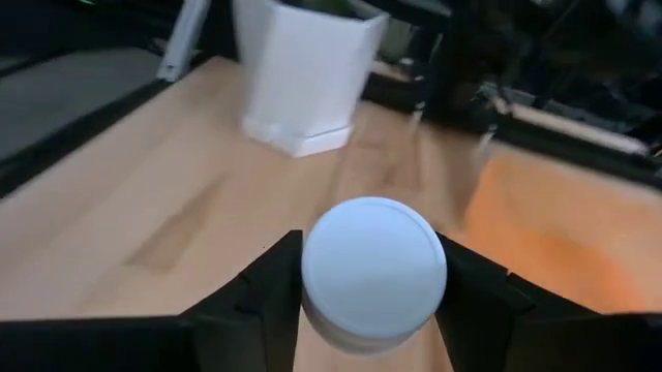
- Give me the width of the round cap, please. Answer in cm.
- ~3.6 cm.
